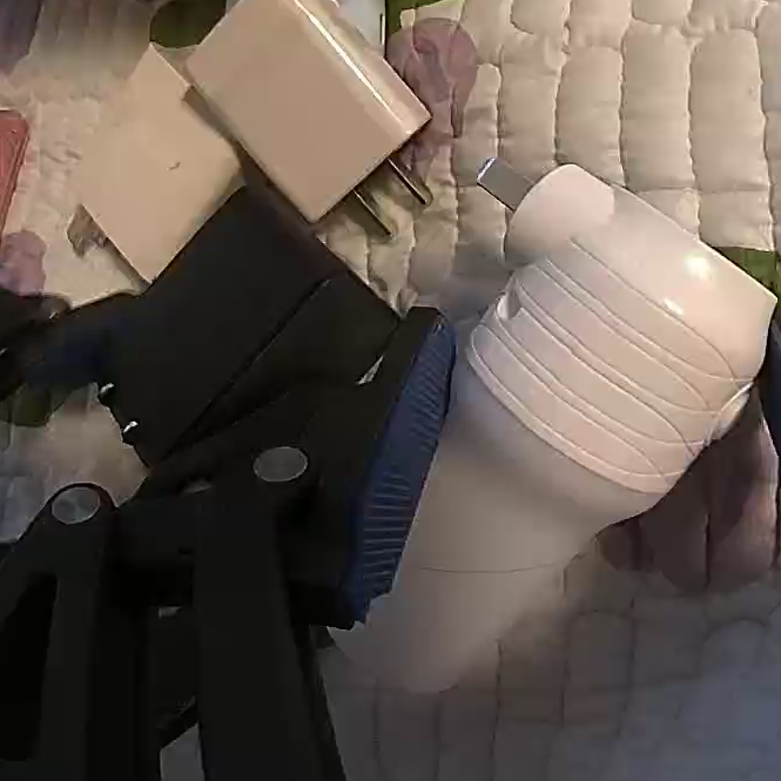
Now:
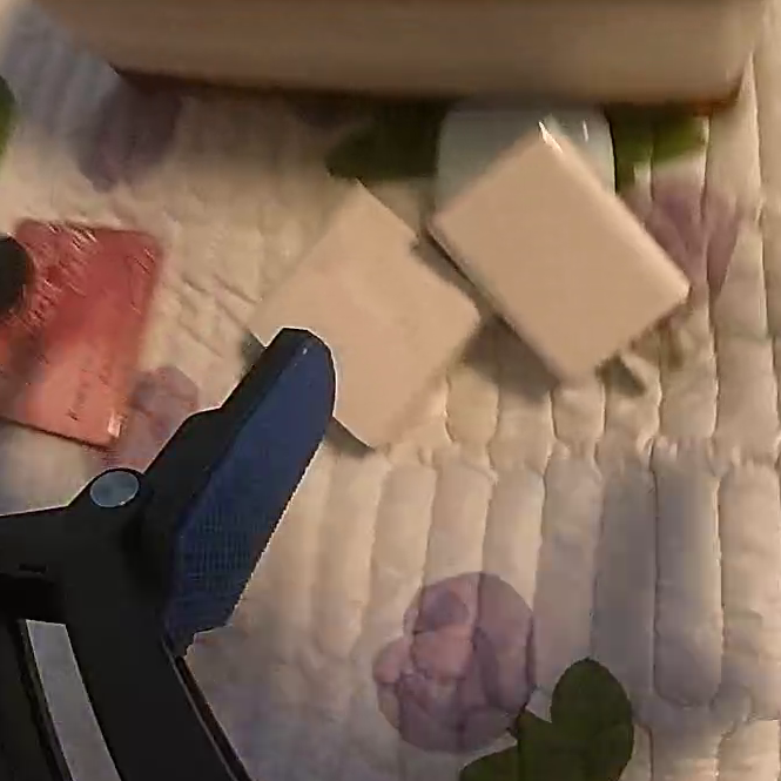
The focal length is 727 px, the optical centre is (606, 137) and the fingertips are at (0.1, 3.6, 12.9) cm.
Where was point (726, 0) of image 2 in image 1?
out of view
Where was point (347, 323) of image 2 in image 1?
[133, 173]
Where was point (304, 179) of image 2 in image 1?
[129, 46]
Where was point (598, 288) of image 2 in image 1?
[330, 127]
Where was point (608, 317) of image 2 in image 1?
[343, 158]
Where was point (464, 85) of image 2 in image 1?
out of view
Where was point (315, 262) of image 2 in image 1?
[114, 119]
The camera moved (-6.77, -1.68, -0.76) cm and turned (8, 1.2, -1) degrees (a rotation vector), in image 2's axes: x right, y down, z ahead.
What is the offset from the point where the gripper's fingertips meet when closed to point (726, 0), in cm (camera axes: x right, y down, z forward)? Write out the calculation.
Match in image 1: out of view, so can't triangulate
Depth by eye ≈ 15.3 cm
Right of the camera = (x − centre x) × depth / focal length = (726 − 606) × 15.3 / 727 = 2.5 cm
Down from the camera = (y − centre y) × depth / focal length = (0 − 137) × 15.3 / 727 = -2.9 cm
Offset = (right, down, depth) − fingertips = (2.5, -2.9, 15.3) − (0.1, 3.6, 12.9) = (2.4, -6.5, 2.4) cm
Between the fingers? no
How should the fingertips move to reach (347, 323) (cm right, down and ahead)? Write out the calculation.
Match in image 1: (133, 173)
Lens distortion: too large to triangulate
Depth by eye ≈ 17.0 cm
Right of the camera ≈ -6.5 cm
Down from the camera ≈ 4.7 cm
Offset = (right, down, depth) − fingertips = (-6.5, 4.7, 17.0) − (0.1, 3.6, 12.9) = (-6.6, 1.1, 4.1) cm
Between the fingers? no
